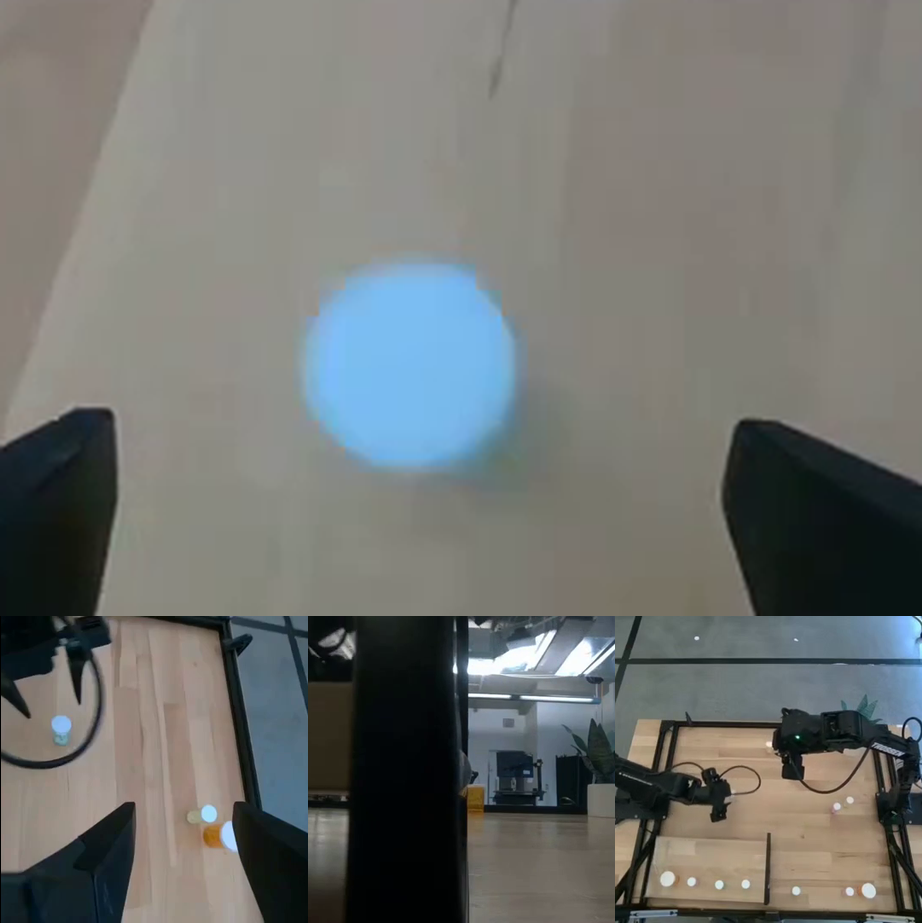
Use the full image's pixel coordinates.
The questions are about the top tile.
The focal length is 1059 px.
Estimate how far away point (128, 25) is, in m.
0.224
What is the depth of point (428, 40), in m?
0.208
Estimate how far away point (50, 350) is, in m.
0.211
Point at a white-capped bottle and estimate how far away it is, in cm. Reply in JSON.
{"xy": [409, 370], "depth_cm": 13.2}
